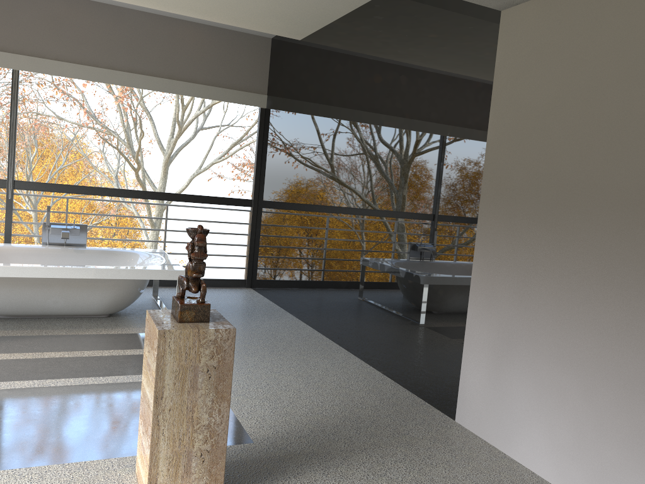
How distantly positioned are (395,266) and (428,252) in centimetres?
39

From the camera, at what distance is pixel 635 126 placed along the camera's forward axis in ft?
7.51

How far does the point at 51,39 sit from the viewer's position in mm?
5671

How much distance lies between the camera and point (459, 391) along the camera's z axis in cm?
320

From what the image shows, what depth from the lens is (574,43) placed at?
2.59 meters

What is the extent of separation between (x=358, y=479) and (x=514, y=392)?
3.05 feet

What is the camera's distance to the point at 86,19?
5783 millimetres

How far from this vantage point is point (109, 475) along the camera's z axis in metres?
2.31

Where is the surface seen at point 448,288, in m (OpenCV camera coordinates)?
(0.76, 0.31, 3.34)

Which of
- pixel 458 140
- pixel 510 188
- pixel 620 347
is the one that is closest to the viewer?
pixel 620 347

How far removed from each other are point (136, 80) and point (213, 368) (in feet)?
15.6

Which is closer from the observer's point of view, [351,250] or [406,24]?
[406,24]

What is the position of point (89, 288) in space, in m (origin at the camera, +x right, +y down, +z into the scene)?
(-1.90, 0.43, 4.54)

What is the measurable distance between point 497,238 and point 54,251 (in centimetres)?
411

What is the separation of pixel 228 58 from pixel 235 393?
4.33 m

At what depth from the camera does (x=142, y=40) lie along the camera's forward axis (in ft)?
19.8

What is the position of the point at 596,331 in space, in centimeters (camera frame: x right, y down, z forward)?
(118, 41, 241)

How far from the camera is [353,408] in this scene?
3.28m

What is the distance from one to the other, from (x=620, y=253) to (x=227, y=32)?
527 centimetres

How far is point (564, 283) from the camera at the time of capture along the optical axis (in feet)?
8.44

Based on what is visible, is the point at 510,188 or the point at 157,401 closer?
the point at 157,401

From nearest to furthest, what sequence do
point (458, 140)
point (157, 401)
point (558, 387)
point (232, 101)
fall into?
point (157, 401), point (558, 387), point (458, 140), point (232, 101)

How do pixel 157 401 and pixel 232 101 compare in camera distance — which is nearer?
pixel 157 401
